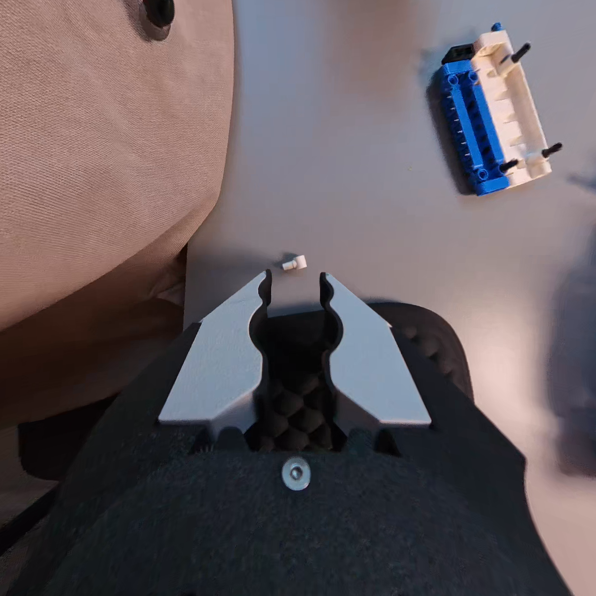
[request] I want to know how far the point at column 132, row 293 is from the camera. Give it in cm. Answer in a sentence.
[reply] The z-distance from the camera to the point at column 132, row 293 is 16.7 cm.
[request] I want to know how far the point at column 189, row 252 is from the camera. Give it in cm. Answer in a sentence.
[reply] The z-distance from the camera to the point at column 189, row 252 is 17.4 cm.
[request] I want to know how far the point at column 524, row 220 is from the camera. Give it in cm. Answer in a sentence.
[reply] The z-distance from the camera to the point at column 524, row 220 is 17.5 cm.
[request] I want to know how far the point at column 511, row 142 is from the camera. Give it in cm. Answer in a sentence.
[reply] The z-distance from the camera to the point at column 511, row 142 is 17.1 cm.
